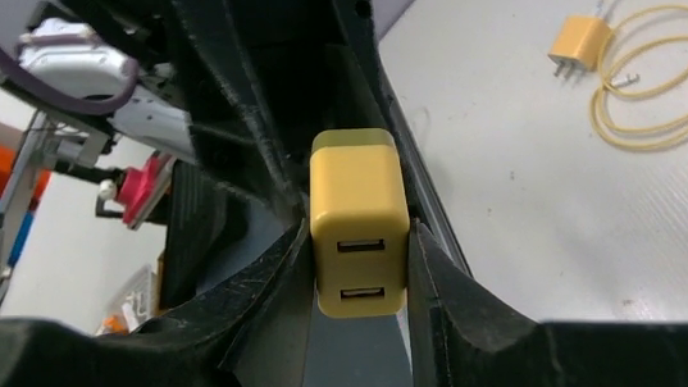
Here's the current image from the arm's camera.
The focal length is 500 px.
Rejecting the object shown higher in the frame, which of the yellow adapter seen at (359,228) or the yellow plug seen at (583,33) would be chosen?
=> the yellow adapter
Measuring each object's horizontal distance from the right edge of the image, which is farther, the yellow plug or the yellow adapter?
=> the yellow adapter
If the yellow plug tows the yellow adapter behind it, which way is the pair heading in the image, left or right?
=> right
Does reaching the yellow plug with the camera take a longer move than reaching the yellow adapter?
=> yes
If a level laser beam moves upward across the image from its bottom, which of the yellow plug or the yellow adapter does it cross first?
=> the yellow adapter
